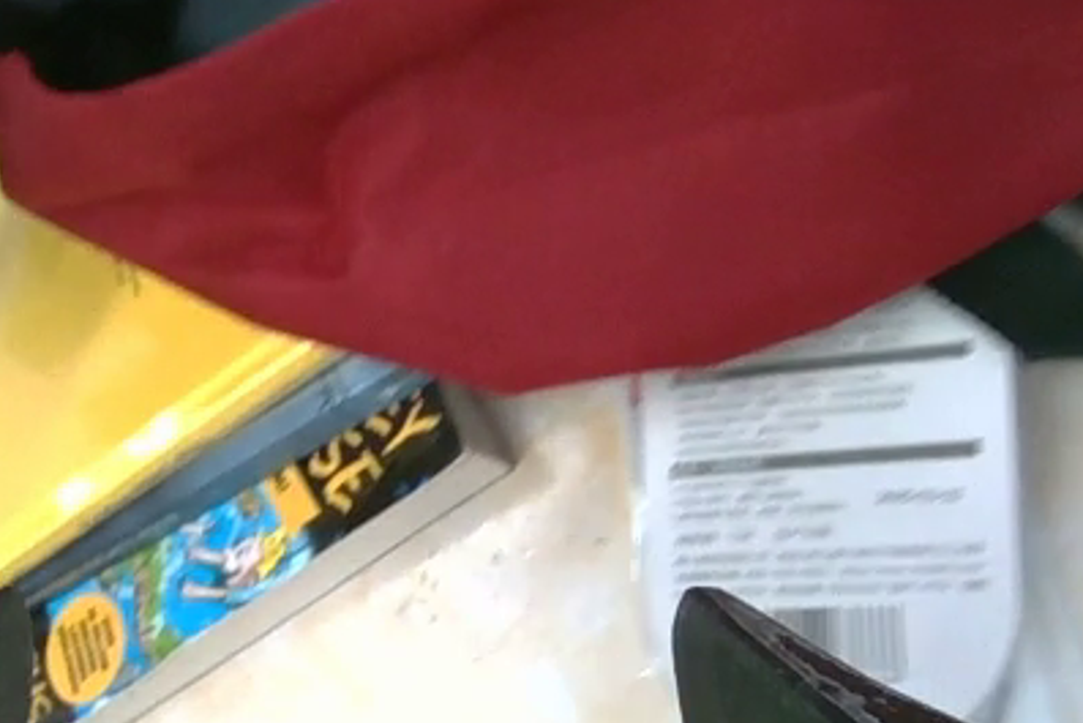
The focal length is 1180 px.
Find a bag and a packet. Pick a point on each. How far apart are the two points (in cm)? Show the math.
Bag: pixel (757, 140), depth ≈ 21.9 cm
Packet: pixel (838, 495), depth ≈ 24.0 cm
Gap across the image ≈ 7.1 cm
Depth gap = 24.0 - 21.9 = 2.1 cm
Total distance = sqrt(gap across the image^2 + depth gap^2) = sqrt(7.1^2 + 2.1^2) = 7.4 cm
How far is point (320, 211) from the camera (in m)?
0.257
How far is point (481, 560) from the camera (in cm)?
31.0
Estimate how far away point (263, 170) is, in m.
0.253
